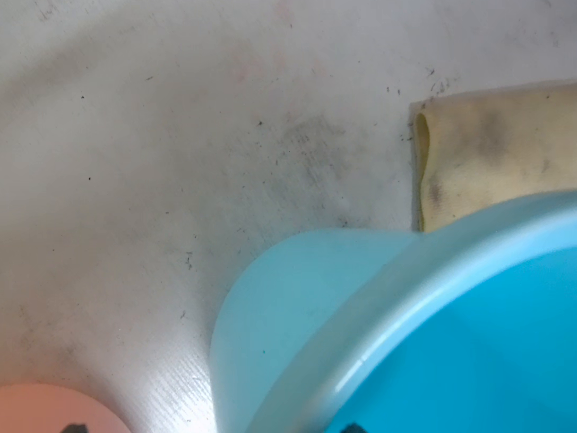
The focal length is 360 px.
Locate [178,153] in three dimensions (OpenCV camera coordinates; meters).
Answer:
(-0.077, -0.040, 0.238)

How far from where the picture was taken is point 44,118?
0.679ft

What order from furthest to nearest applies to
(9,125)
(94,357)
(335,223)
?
(335,223) > (94,357) > (9,125)

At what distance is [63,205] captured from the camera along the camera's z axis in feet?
0.700

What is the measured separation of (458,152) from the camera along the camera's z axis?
310 millimetres

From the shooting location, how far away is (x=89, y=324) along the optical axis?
223 mm

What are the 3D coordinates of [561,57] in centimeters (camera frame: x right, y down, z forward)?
(20.4, -11.4, 33.5)

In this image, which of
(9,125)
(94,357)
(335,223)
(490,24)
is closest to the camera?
(9,125)

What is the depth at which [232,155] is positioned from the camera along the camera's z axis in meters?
0.251

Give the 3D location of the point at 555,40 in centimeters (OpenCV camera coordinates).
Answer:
(19.8, -12.5, 33.2)

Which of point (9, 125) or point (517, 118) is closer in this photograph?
point (9, 125)

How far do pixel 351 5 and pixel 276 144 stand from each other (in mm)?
104

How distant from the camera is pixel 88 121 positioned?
8.53 inches

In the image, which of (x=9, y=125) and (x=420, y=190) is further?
(x=420, y=190)

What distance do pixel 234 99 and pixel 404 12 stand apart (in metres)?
0.138

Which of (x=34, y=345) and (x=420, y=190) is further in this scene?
(x=420, y=190)

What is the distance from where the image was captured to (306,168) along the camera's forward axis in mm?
271

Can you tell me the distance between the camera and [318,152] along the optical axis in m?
0.273

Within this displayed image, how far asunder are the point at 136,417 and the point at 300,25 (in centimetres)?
28.9

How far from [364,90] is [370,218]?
88mm

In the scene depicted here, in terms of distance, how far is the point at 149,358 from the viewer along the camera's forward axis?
23.9 centimetres

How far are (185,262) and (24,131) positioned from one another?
0.133m

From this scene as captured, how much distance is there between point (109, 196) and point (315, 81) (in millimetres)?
164
